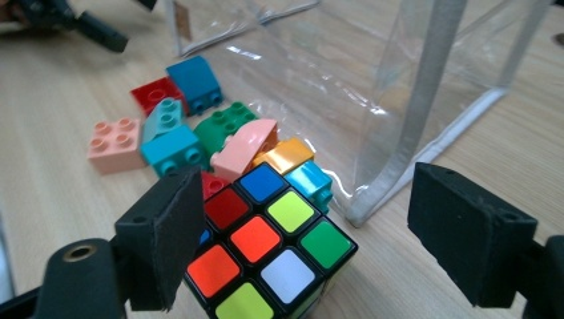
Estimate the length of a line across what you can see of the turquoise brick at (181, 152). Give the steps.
Actual size ≈ 3.0 cm
Edges: (153, 167), (200, 144)
Size in the image = √((200 − 153)² + (167 − 144)²) = 52 px
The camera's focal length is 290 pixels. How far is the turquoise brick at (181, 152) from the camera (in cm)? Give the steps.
Depth = focal length × actual size ÷ size in the image = 290 × 3.0 ÷ 52 = 16.7 cm
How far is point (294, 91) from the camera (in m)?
0.26
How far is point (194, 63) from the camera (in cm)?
23.3
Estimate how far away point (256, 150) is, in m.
0.17
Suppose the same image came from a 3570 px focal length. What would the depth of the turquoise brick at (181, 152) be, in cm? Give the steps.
Depth = focal length × actual size ÷ size in the image = 3570 × 3.0 ÷ 52 = 206.0 cm
